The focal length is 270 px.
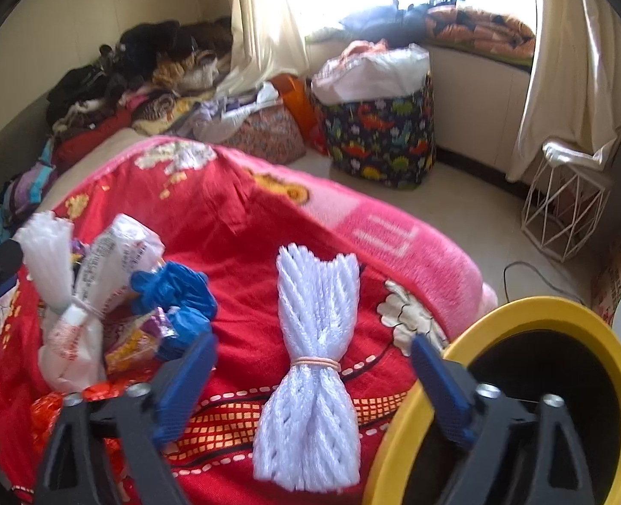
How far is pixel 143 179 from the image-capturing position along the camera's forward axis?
37.1cm

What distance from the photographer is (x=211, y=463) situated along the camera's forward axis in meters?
0.114

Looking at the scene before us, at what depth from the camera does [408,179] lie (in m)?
1.073

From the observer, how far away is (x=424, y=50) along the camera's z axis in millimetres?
797

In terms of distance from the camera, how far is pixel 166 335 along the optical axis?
0.137 meters

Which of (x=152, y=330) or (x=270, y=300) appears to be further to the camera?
(x=270, y=300)

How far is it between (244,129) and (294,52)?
0.651 m

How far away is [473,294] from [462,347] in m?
0.135

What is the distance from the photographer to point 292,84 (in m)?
1.262

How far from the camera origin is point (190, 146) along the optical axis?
0.435m

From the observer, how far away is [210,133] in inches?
43.97

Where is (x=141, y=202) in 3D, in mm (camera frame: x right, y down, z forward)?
(-242, -75, 317)

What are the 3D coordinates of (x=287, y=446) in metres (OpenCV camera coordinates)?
(-0.011, 0.087, 0.094)

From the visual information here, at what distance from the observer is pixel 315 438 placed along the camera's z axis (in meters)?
0.096

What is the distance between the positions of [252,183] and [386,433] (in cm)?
27.1

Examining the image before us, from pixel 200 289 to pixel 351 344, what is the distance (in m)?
0.112

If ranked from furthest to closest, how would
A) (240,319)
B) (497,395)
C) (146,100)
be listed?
(146,100), (240,319), (497,395)

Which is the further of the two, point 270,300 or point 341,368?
point 270,300

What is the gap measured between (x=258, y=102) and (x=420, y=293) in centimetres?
128.5

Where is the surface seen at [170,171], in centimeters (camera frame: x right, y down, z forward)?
(-22.0, -12.9, 36.1)

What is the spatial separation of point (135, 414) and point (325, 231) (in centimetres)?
19.1

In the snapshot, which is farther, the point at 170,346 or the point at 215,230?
the point at 215,230

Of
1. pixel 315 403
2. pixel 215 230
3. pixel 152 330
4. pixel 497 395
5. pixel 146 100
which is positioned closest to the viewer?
pixel 497 395
